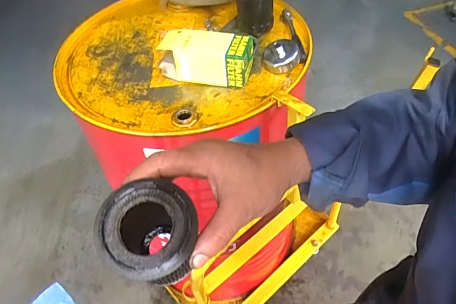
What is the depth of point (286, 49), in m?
0.817
